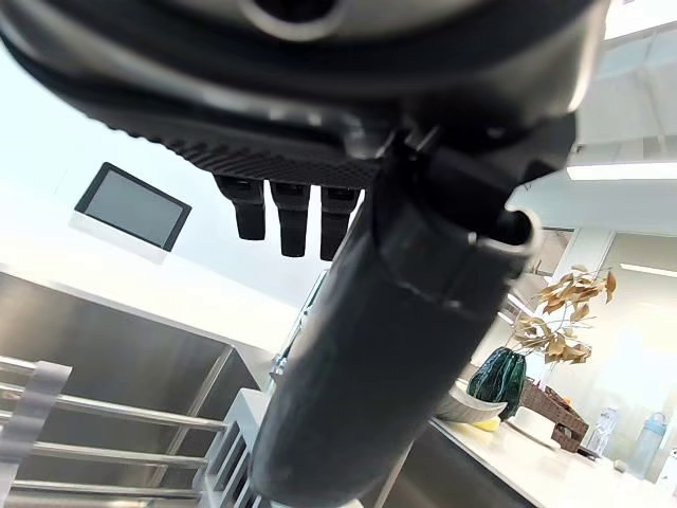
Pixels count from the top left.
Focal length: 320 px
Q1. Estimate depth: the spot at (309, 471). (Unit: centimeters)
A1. 10

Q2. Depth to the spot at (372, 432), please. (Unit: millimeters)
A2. 84

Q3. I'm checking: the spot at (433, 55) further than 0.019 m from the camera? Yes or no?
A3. yes

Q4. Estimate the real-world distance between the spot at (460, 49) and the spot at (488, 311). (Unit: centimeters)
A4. 5

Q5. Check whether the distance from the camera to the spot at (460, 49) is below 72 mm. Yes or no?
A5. yes

